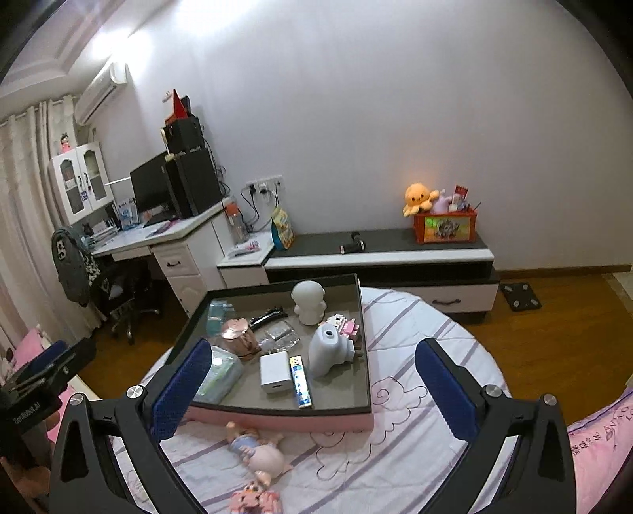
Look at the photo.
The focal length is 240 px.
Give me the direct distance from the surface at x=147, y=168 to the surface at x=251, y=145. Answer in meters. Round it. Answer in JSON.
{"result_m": 0.8}
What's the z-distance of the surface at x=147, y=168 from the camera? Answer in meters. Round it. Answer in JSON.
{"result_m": 1.3}
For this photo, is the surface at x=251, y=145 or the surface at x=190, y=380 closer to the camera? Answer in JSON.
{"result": "surface at x=190, y=380"}
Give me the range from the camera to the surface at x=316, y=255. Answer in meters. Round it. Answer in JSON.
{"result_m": 1.3}
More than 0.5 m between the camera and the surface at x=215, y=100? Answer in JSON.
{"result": true}
